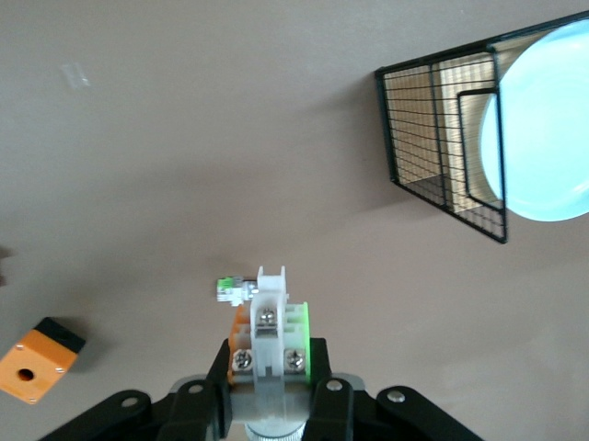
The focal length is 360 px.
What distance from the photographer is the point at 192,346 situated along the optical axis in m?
0.572

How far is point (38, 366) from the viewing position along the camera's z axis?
18.74 inches

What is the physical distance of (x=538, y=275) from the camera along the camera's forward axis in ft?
1.995

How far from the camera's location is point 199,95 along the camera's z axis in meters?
0.452

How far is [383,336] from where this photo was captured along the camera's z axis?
2.005 ft

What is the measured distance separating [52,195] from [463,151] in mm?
501

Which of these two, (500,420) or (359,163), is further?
(500,420)

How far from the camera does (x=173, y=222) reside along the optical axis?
1.646ft

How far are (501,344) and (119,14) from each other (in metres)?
0.783

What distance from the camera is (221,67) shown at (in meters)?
0.444

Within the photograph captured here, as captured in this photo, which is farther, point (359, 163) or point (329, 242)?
point (329, 242)

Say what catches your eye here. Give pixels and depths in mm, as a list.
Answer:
- orange box (35,358): 472 mm

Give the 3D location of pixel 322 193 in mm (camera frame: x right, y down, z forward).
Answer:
(36, -45, 514)

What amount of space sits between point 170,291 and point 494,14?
59.1cm

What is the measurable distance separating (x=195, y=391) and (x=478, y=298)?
0.606 meters

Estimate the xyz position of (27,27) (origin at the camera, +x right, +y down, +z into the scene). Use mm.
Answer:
(-309, -226, 406)

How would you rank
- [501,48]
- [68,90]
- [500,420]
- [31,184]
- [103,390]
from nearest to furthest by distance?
[501,48] < [68,90] < [31,184] < [103,390] < [500,420]

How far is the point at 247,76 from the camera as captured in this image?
45.1 cm
